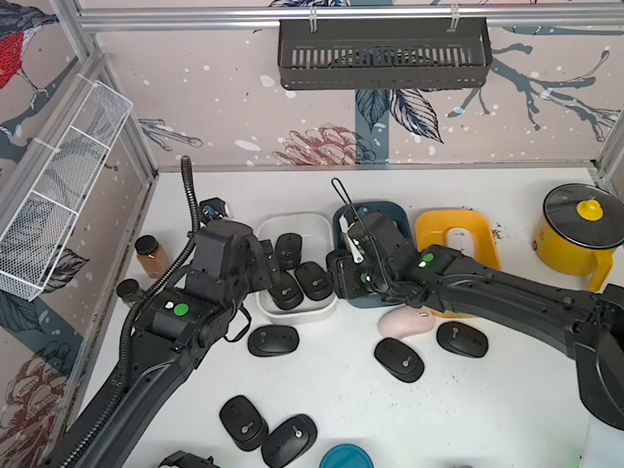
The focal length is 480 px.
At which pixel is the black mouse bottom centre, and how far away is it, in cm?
(291, 438), 79.2 cm
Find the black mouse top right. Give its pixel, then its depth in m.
(462, 340), 0.907 m
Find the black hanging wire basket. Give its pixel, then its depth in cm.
(313, 54), 95.7 cm
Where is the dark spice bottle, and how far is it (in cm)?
(126, 289), 89.2 cm
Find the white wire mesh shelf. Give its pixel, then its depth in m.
(29, 247), 0.812 m
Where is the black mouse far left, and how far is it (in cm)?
(264, 340), 90.8 cm
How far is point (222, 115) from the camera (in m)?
1.17
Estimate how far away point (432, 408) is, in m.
0.85
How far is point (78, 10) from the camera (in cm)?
92.8
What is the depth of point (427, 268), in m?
0.63
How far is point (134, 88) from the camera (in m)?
1.09
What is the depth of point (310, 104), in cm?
114.3
